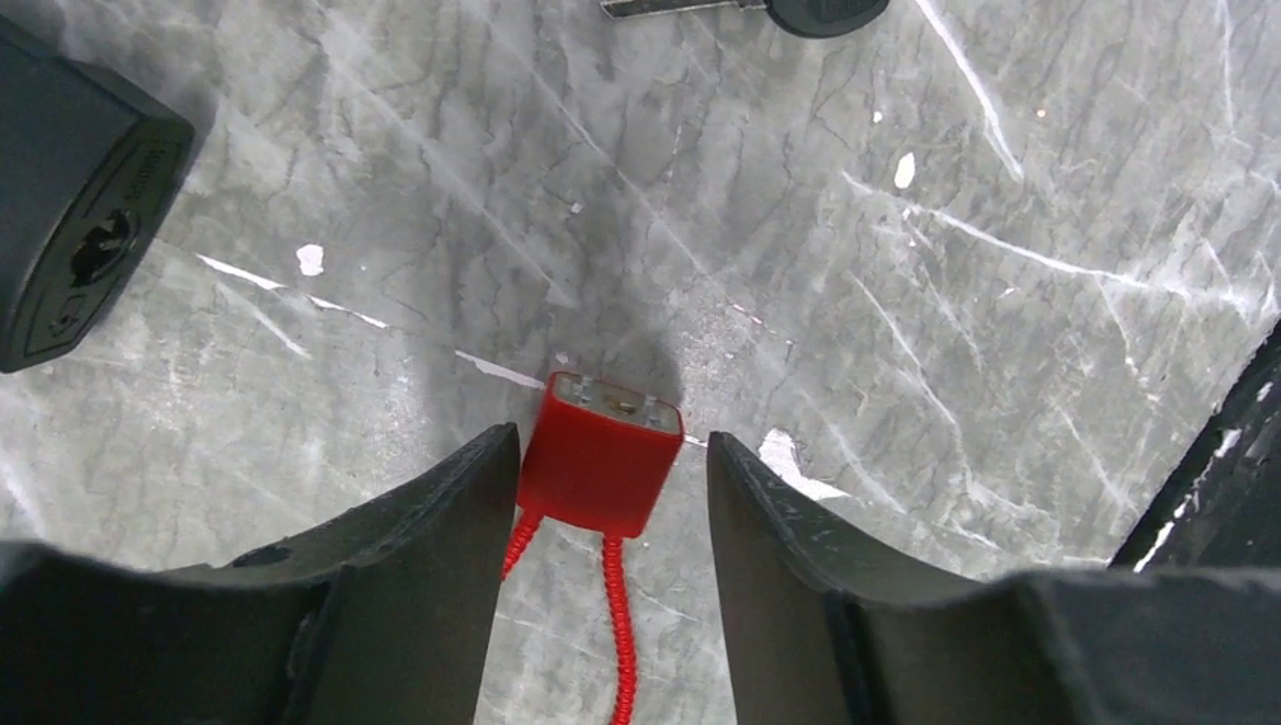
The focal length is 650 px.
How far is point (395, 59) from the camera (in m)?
0.136
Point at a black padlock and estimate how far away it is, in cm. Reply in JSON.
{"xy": [95, 144], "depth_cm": 11.0}
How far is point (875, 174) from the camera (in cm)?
16.1
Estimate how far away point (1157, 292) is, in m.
0.185
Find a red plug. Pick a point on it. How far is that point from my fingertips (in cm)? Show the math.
Where the fingertips would meet: pixel (612, 443), depth ≈ 14.9 cm
Red plug: pixel (606, 438), depth ≈ 15.1 cm
Ahead = object depth − fingertip depth = 15.1 − 14.9 = 0.2 cm
Right of the fingertips ≈ -0.1 cm
Down from the fingertips ≈ -0.1 cm
Total distance = √(ahead² + right² + down²) = √(0.2² + (-0.1)² + (-0.1)²) = 0.2 cm
